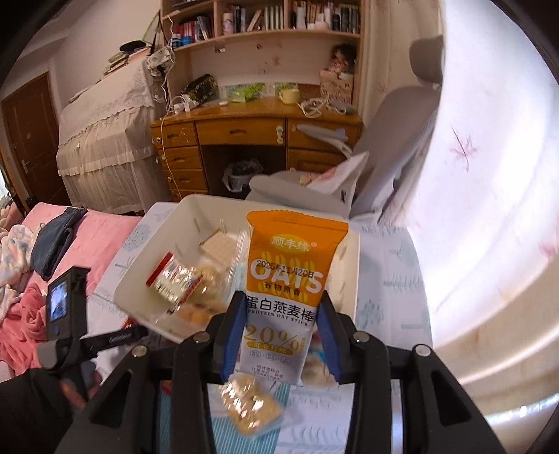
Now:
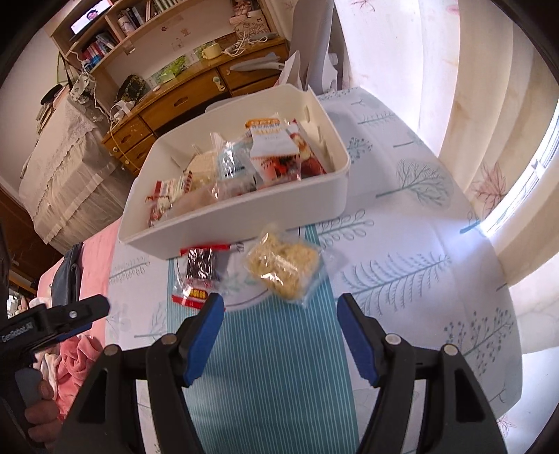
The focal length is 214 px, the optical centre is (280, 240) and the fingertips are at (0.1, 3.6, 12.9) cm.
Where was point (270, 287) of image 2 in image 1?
[230, 418]
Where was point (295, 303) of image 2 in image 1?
[245, 437]
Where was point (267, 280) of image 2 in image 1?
[230, 413]
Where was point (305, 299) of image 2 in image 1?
[254, 437]
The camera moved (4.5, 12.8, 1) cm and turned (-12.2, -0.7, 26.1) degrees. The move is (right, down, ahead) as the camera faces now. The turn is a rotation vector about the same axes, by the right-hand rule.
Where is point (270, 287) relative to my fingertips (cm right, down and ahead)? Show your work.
In image 1: (230, 418)
Lens distortion: too large to triangulate
Depth by eye ~ 22.1 cm
Right of the camera = (x - centre x) * depth / focal length = (270 - 280) * 22.1 / 214 = -1.0 cm
Down from the camera = (y - centre y) * depth / focal length = (287 - 240) * 22.1 / 214 = 4.9 cm
Offset = (right, down, depth) - fingertips = (-1.0, 4.9, 22.1) - (0.1, 3.6, 12.9) = (-1.1, 1.3, 9.2) cm
If I closed now, would that point be between the fingertips? no
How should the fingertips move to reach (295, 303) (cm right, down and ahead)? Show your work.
In image 1: (245, 437)
Lens distortion: too large to triangulate
Depth by eye ~ 21.1 cm
Right of the camera ~ 1.5 cm
Down from the camera ~ 6.4 cm
Offset = (right, down, depth) - fingertips = (1.5, 6.4, 21.1) - (0.1, 3.6, 12.9) = (1.4, 2.8, 8.2) cm
If I closed now, would that point be between the fingertips? no
